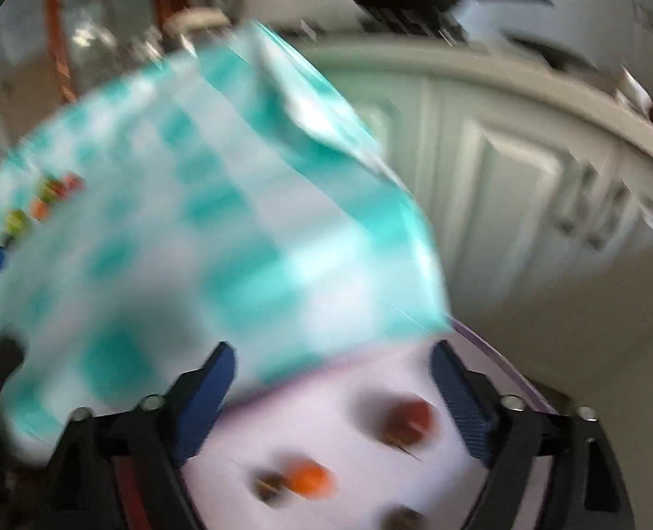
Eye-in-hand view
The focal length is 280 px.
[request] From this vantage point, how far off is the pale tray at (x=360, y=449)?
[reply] The camera is 28.4 centimeters from the pale tray at (x=360, y=449).
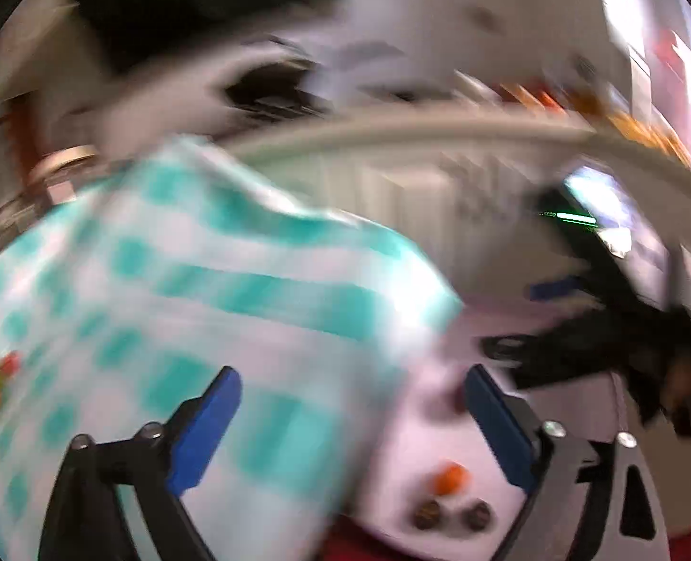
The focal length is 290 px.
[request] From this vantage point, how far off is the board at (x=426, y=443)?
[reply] The camera is 31.9 centimeters from the board at (x=426, y=443).
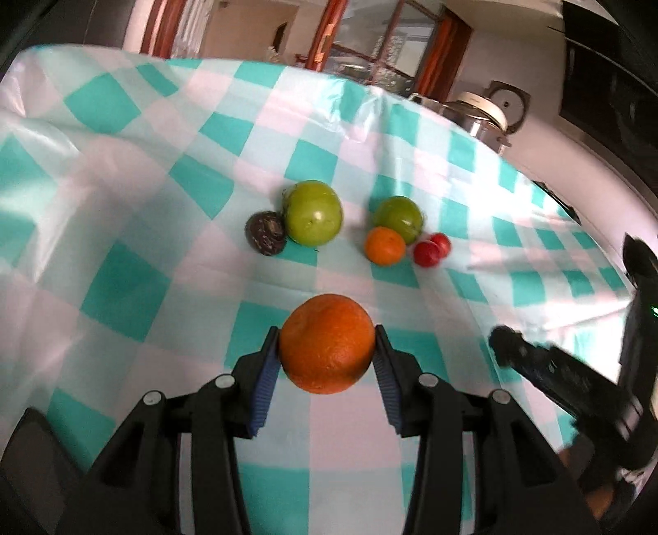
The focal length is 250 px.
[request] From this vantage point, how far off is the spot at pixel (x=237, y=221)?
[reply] The camera is 21.2 centimeters from the spot at pixel (x=237, y=221).
